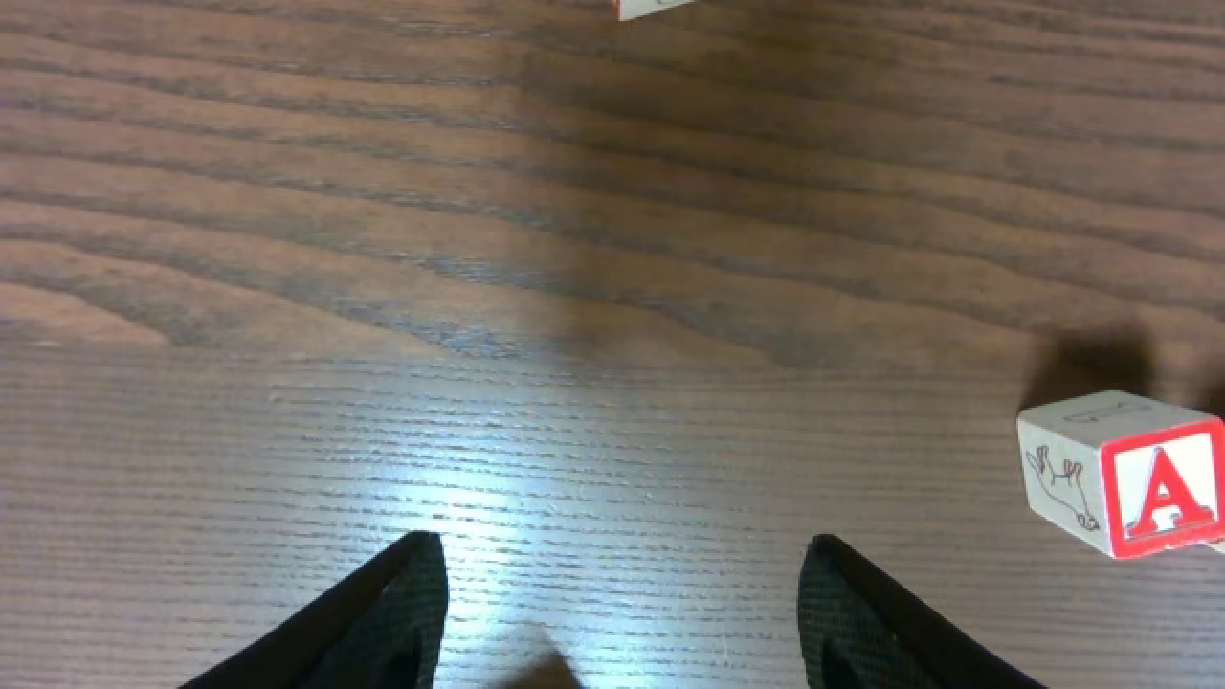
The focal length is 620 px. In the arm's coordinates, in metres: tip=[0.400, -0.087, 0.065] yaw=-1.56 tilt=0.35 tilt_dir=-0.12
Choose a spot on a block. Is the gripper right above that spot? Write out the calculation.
Block: at (1120, 450)
Going straight down, the gripper lands at: (602, 438)
Offset right in the image ≈ 0.119 m
Offset up in the image ≈ 0.005 m
Image right, in the arm's axes = (cos(yaw), sin(yaw)) = (cos(-1.56), sin(-1.56)) = (0.011, -1.000)
Image up, in the arm's axes = (-sin(yaw), cos(yaw)) = (1.000, 0.011)
Move = offset right × image right + offset up × image up = 0.119 × (0.011, -1.000) + 0.005 × (1.000, 0.011) = (0.006, -0.119) m
Target = tip + move = (0.400, -0.087) + (0.006, -0.119) = (0.406, -0.206) m
Distance to move = √(0.006² + (-0.119)²) = 0.119 m
Lined up (within 0.02 m)? 0.119 ≥ 0.02, so no
